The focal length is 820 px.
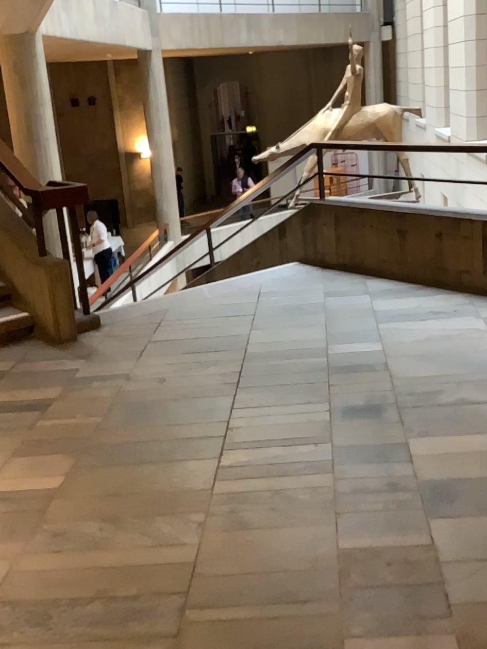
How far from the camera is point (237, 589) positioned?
2456 mm

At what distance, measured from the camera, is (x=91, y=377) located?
4.21 meters

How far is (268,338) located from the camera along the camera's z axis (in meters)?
4.55

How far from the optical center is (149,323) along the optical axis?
16.5 feet

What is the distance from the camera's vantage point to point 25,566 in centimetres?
266

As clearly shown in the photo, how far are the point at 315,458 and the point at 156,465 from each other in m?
0.61

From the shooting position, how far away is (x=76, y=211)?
197 inches

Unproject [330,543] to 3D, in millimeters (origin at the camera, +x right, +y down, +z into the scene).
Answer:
(278, 692, 2642)

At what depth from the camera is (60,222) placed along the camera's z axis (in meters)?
4.91

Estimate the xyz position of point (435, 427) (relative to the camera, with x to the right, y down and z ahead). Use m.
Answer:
(0.78, 0.42, 3.35)

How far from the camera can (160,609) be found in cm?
241

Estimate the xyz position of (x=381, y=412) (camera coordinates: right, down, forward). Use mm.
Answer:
(592, 376, 3541)

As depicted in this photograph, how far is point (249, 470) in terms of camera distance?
10.4ft
